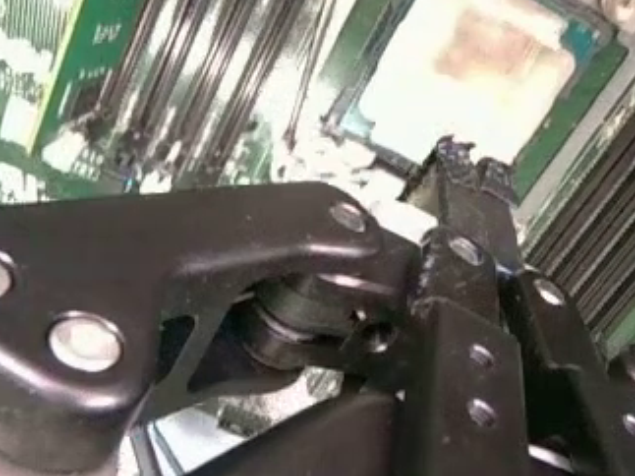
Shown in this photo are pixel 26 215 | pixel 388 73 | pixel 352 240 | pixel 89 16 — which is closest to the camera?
pixel 26 215

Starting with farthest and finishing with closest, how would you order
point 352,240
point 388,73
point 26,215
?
point 388,73 > point 352,240 > point 26,215

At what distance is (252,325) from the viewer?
109 millimetres

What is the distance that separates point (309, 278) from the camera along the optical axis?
0.344 feet

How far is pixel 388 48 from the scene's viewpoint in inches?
7.40

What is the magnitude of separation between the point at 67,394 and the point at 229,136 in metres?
0.149

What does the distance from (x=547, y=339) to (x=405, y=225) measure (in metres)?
0.041

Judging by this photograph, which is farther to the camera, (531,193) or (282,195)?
(531,193)

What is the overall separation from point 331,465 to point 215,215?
3.8 centimetres

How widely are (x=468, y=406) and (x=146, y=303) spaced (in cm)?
3.5

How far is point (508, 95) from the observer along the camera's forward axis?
190mm

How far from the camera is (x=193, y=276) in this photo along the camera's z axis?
89mm

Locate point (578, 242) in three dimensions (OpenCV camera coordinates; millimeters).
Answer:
(75, 1, 217)

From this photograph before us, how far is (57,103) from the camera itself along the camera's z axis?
18.0cm

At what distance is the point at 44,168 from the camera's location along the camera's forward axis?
0.734 ft

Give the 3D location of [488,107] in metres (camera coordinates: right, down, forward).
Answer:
(0.043, -0.033, 0.192)

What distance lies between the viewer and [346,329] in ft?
0.362

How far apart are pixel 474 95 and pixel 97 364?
0.466 feet

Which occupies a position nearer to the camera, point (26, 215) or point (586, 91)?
point (26, 215)

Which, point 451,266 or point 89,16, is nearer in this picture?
point 451,266

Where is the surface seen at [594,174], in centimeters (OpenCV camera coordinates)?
(7.5, -1.7, 20.6)

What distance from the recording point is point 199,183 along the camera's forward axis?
212mm
